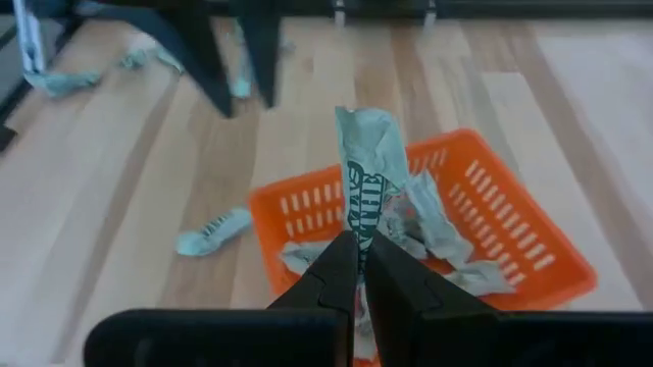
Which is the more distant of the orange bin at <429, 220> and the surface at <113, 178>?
surface at <113, 178>
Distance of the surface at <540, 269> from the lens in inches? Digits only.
7.3
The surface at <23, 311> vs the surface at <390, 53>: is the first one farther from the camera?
no
